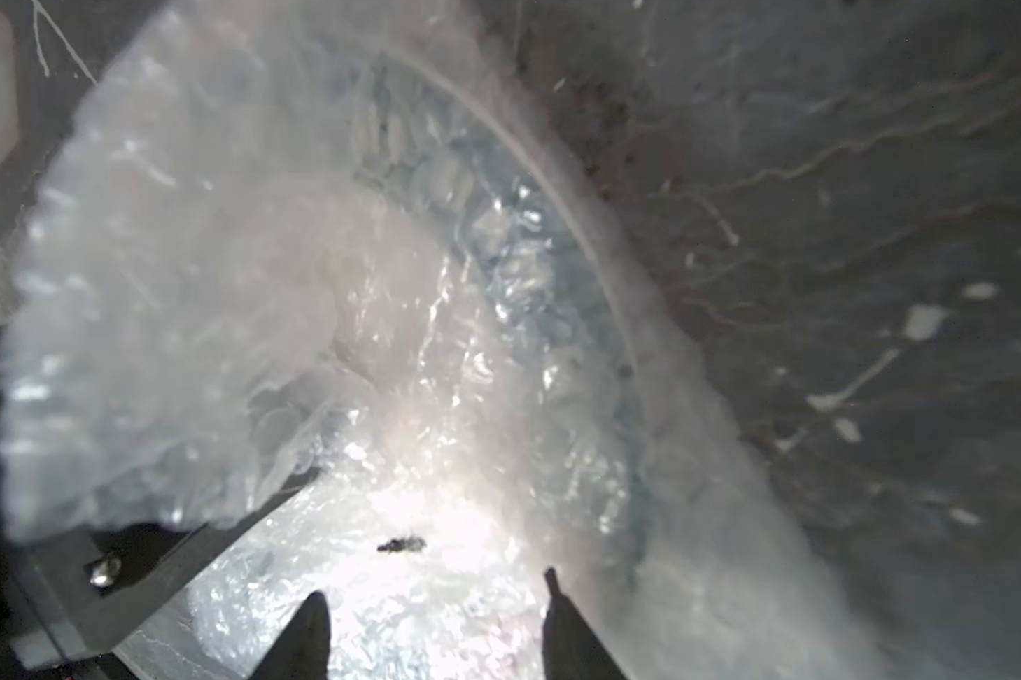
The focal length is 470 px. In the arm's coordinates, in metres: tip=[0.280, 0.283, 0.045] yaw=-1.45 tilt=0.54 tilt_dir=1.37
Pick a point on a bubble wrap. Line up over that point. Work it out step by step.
Bubble wrap: pixel (525, 416)
Spot straight below the gripper: (510, 526)
Error right in the image ~ 0.003 m
Error up in the image ~ 0.029 m
Image right, in the arm's axes = (cos(yaw), sin(yaw)) = (cos(-1.45), sin(-1.45)) = (0.121, -0.993)
Image up, in the arm's axes = (-sin(yaw), cos(yaw)) = (0.993, 0.121)
Move = error right * image right + error up * image up = 0.003 * (0.121, -0.993) + 0.029 * (0.993, 0.121) = (0.029, 0.001) m
Goal = tip + move = (0.280, 0.283) + (0.029, 0.001) = (0.309, 0.284) m
Distance to move = sqrt(0.029**2 + 0.001**2) = 0.029 m
Already lined up (within 0.02 m)? 0.029 >= 0.02, so no
